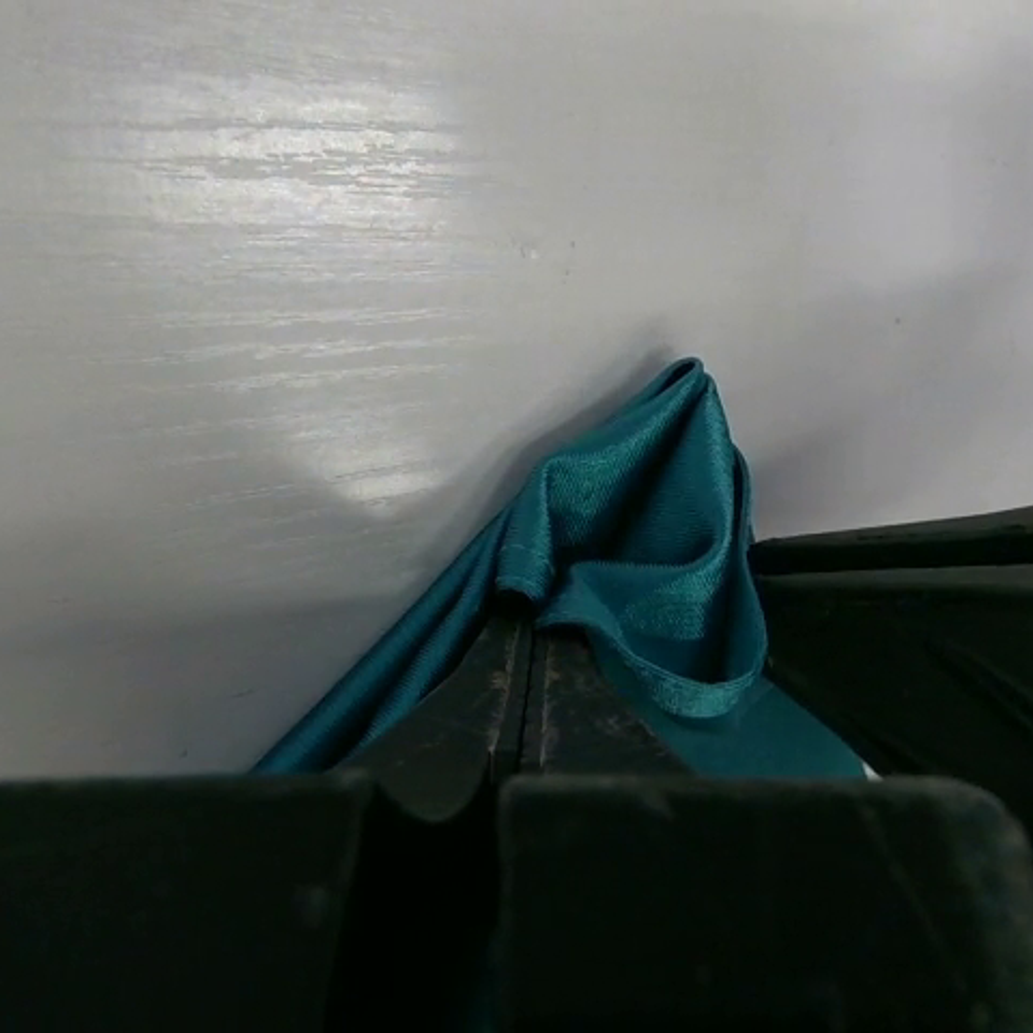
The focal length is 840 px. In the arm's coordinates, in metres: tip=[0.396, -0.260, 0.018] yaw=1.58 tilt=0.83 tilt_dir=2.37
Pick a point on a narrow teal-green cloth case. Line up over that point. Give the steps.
Narrow teal-green cloth case: at (625, 536)
Where the gripper would land: (539, 620)
Offset right in the image ≈ 0.015 m
Offset up in the image ≈ 0.014 m
Image right, in the arm's axes = (cos(yaw), sin(yaw)) = (cos(1.58), sin(1.58)) = (-0.009, 1.000)
Image up, in the arm's axes = (-sin(yaw), cos(yaw)) = (-1.000, -0.009)
Move = offset right × image right + offset up × image up = 0.015 × (-0.009, 1.000) + 0.014 × (-1.000, -0.009) = (-0.014, 0.015) m
Target = tip + move = (0.396, -0.260) + (-0.014, 0.015) = (0.382, -0.245) m
Distance to move = √((-0.014)² + 0.015²) = 0.021 m
Lined up before the move (within 0.02 m)? 0.021 ≥ 0.02, so no
